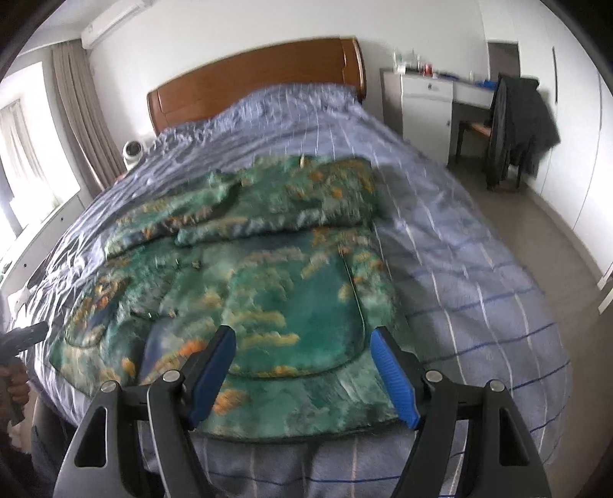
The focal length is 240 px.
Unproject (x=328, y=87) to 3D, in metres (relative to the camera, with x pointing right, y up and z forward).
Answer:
(0.172, 1.162, 1.212)

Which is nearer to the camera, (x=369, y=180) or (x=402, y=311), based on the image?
(x=402, y=311)

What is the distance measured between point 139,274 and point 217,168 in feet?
1.585

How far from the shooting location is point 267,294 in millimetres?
244

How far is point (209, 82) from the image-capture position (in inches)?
53.30

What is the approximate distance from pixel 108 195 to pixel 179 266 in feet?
3.472

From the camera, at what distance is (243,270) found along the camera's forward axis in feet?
0.936

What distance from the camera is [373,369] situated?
0.532 ft

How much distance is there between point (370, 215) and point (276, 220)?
13.8cm

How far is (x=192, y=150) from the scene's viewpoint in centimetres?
106.0

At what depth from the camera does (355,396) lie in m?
0.148

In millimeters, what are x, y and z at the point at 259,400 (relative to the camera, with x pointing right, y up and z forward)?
(-33, -107, 164)

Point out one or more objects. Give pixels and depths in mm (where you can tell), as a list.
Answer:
- dark jacket (521, 126)
- white desk (433, 107): 1161 mm
- wooden headboard (260, 80): 1365 mm
- garment (267, 268): 279 mm
- rounded pocket (306, 329): 205 mm

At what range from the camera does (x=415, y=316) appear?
0.696ft

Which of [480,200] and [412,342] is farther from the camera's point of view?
[480,200]

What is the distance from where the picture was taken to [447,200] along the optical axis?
349 millimetres

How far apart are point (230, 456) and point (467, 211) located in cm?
47.4

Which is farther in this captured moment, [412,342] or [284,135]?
[284,135]
